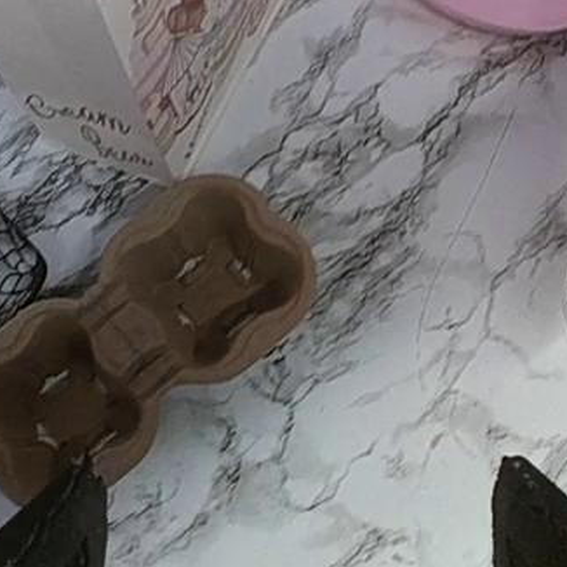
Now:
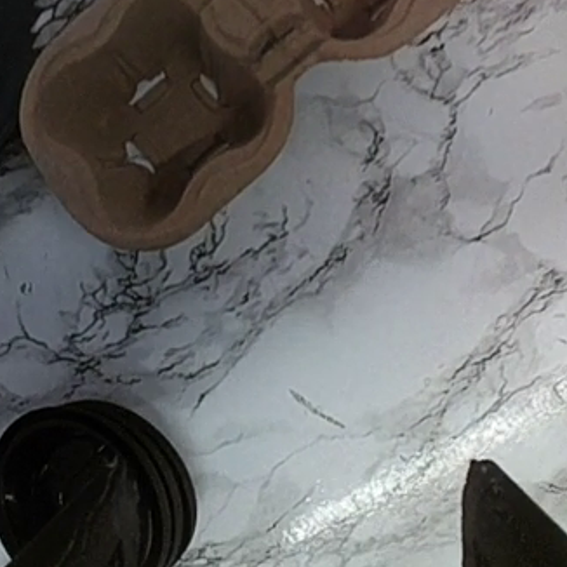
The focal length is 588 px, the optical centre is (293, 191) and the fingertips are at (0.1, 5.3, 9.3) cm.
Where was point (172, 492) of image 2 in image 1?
out of view
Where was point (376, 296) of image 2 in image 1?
[231, 550]
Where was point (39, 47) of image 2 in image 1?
out of view
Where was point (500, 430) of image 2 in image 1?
out of view
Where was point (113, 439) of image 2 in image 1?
out of view
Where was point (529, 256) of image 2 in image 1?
[354, 520]
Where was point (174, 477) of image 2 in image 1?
out of view
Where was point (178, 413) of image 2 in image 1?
out of view
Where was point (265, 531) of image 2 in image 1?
out of view
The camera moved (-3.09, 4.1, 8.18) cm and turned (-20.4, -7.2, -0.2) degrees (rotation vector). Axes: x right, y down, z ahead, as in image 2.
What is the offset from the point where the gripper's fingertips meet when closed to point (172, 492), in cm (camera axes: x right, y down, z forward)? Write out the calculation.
In image 1: out of view, so can't triangulate
Estimated depth: about 22.3 cm
Right of the camera: about -5.1 cm
Down from the camera: about 12.8 cm
From the fingertips = (right, down, depth) - fingertips = (-5.1, 12.8, 22.3) - (0.1, 5.3, 9.3) = (-5.2, 7.5, 13.0) cm
Would closing now pinch that exact spot? no
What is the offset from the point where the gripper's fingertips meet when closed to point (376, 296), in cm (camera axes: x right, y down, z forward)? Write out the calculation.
In image 1: (231, 550)
Lens distortion: too large to triangulate
Estimated depth: about 24.6 cm
Right of the camera: about 3.6 cm
Down from the camera: about 4.5 cm
From the fingertips = (right, down, depth) - fingertips = (3.6, 4.5, 24.6) - (0.1, 5.3, 9.3) = (3.5, -0.8, 15.3) cm
Would closing now pinch that exact spot? no
